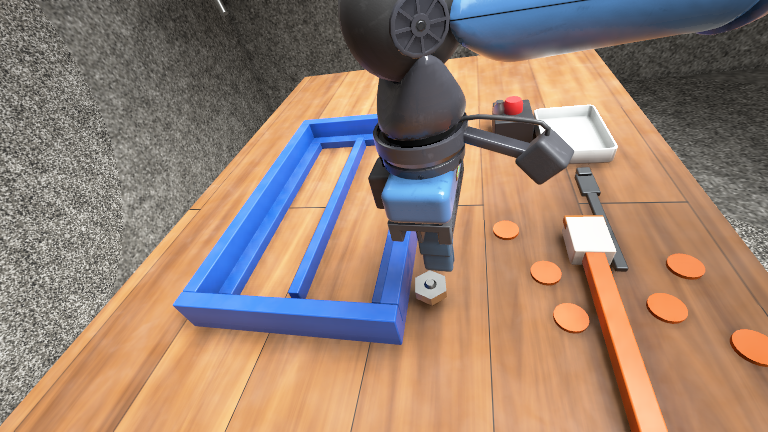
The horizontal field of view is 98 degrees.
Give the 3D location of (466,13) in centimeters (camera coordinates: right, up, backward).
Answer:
(4.2, 10.3, -17.1)

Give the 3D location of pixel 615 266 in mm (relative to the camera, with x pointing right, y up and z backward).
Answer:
(288, -63, -417)

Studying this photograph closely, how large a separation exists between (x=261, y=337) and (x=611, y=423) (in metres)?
0.396

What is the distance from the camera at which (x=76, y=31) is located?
5.111 ft

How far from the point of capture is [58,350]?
1.481m

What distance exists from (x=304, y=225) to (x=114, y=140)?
5.660ft

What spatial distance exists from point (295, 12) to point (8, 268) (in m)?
2.198

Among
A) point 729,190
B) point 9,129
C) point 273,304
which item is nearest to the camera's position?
point 273,304

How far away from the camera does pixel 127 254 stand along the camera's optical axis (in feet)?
5.842

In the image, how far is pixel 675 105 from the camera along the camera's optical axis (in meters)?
2.037

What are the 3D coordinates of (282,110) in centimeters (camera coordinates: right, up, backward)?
(-30.3, 31.5, -100.2)

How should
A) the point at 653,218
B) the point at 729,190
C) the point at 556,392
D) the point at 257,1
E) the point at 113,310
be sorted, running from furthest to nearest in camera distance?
the point at 257,1, the point at 729,190, the point at 113,310, the point at 653,218, the point at 556,392

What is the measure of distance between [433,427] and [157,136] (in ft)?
7.317

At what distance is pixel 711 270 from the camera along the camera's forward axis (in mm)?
398

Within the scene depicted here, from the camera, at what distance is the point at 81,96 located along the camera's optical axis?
5.170 feet

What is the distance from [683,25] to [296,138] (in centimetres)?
64.2

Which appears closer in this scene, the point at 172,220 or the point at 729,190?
the point at 729,190

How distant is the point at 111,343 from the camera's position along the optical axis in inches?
18.88

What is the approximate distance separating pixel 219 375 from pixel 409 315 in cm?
24.6

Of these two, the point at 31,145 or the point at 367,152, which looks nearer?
the point at 367,152

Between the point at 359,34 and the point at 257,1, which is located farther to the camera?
the point at 257,1

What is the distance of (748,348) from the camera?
0.328 meters

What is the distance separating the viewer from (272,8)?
2.456 m
